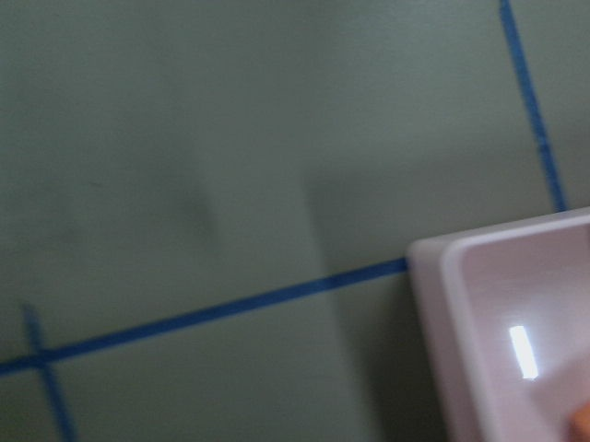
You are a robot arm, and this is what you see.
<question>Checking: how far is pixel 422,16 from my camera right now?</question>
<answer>31.1 centimeters</answer>
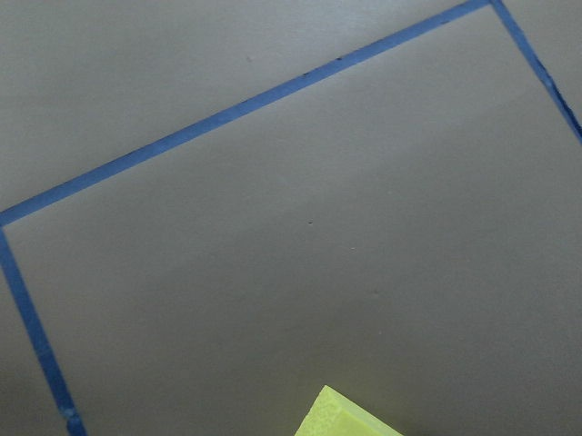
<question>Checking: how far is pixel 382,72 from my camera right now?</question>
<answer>31.4 centimeters</answer>
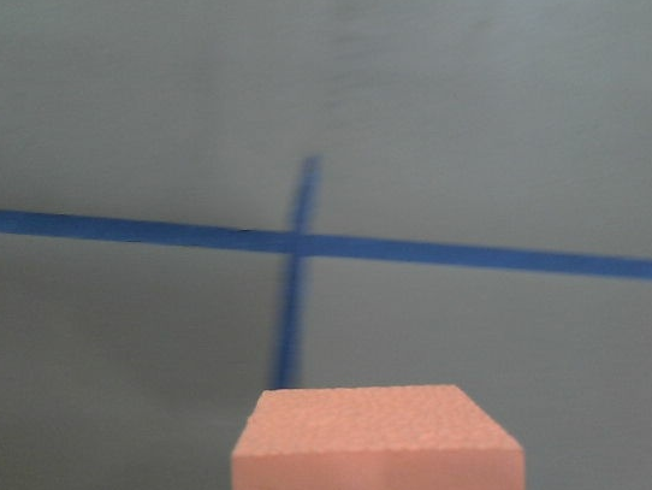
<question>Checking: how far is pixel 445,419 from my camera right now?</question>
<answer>10.6 centimeters</answer>
